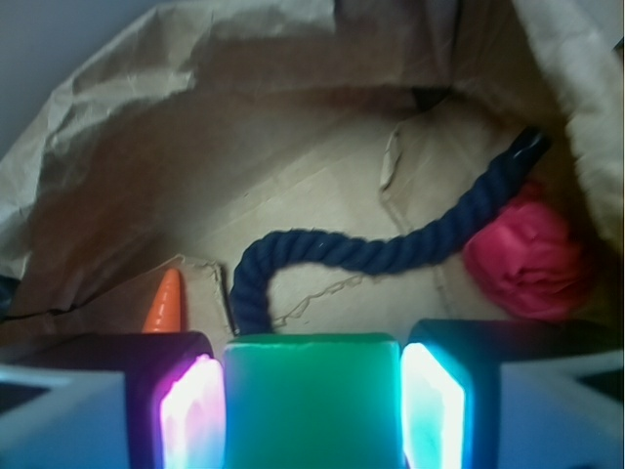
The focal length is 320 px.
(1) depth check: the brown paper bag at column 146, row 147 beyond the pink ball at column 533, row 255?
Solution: Yes
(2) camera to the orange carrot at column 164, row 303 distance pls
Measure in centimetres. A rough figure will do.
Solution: About 17 cm
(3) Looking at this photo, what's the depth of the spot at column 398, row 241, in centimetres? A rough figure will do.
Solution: About 15 cm
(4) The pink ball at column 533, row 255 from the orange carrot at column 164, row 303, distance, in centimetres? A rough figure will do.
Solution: About 17 cm
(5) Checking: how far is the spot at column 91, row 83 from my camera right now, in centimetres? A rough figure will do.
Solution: About 10 cm
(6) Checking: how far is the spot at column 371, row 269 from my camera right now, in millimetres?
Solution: About 157 mm
